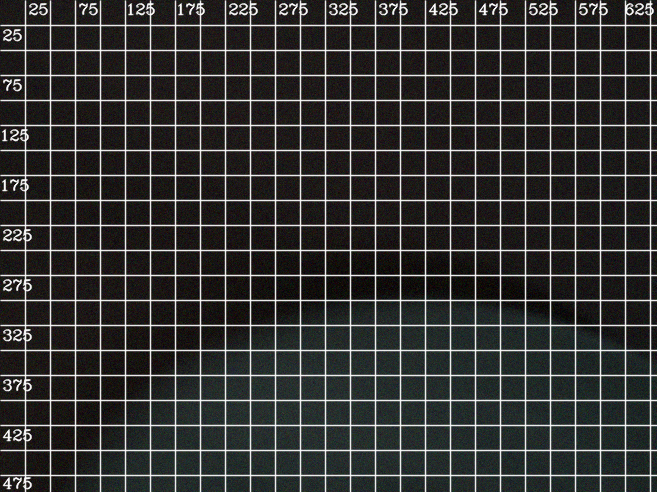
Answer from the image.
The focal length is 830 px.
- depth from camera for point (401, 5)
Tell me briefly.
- The distance from the camera to point (401, 5) is 240 mm.
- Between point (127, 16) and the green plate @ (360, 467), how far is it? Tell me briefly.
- The actual distance between the green plate @ (360, 467) and point (127, 16) is close to 158 mm.
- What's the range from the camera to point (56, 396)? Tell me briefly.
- In this image, the depth of point (56, 396) is roughly 268 mm.
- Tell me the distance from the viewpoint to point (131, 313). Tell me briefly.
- Seen from the camera, point (131, 313) lies at a depth of 261 mm.
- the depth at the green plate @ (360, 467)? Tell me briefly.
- From the lens, the green plate @ (360, 467) is about 269 mm away.
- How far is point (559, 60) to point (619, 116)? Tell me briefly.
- A straight line from point (559, 60) to point (619, 116) would be 24 mm long.
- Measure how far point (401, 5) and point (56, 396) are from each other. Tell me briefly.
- distance from point (401, 5) to point (56, 396) is roughly 165 mm
